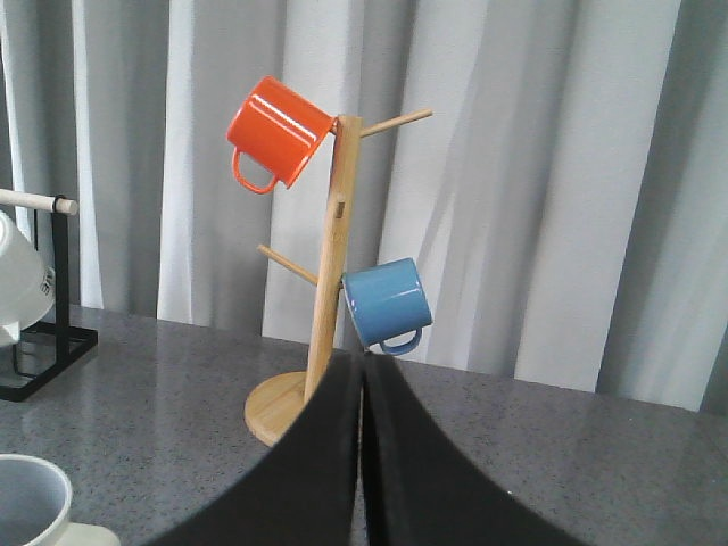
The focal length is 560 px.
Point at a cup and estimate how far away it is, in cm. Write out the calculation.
Location: (385, 295)
Opposite edges: (353, 320), (425, 298)
Span in the image = √((425 - 353)² + (320 - 298)²) = 75 px
Actual span ≈ 6.7 cm
Depth = focal length × actual span / span in the image = 560 × 6.7 / 75 = 50.0 cm
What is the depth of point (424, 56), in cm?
59.2
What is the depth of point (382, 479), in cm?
7.1
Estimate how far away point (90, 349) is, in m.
0.622
